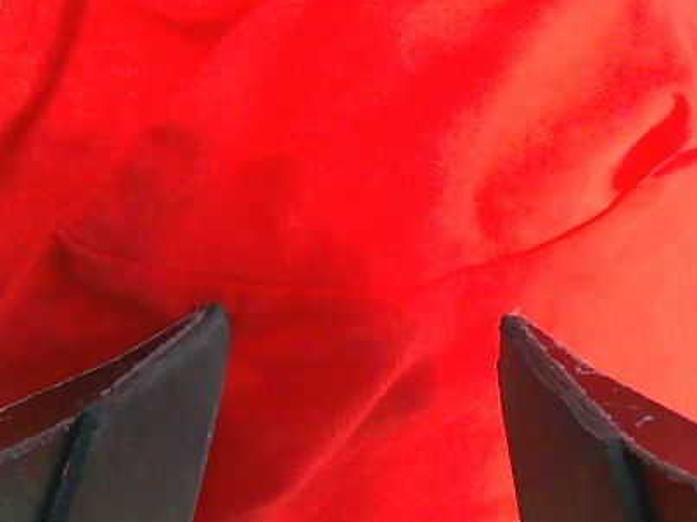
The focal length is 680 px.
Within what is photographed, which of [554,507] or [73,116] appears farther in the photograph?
[73,116]

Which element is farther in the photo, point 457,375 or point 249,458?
point 457,375

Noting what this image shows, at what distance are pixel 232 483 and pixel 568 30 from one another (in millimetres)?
153

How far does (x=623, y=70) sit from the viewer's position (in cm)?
20.6

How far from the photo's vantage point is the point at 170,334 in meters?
0.13

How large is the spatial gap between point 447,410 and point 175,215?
9.2cm

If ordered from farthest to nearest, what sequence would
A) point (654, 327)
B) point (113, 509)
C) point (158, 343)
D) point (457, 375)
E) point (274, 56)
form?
point (654, 327) → point (457, 375) → point (274, 56) → point (158, 343) → point (113, 509)

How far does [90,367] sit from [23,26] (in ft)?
0.22

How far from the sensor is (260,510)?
0.16m

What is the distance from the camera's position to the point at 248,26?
0.15 meters

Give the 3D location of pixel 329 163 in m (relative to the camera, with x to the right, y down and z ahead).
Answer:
(-0.004, -0.023, 0.158)

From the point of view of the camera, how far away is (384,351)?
0.17 m

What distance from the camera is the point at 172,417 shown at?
117 mm

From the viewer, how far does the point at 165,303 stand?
0.483 ft

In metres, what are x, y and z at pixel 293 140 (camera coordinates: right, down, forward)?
(-0.012, -0.027, 0.154)

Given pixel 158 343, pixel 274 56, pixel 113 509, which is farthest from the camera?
pixel 274 56

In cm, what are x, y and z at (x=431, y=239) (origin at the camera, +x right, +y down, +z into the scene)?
(2.2, -0.6, 17.5)

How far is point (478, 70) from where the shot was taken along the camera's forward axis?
6.94 inches

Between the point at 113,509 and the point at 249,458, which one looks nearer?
the point at 113,509

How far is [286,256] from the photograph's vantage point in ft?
0.52

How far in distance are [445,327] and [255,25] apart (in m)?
0.09
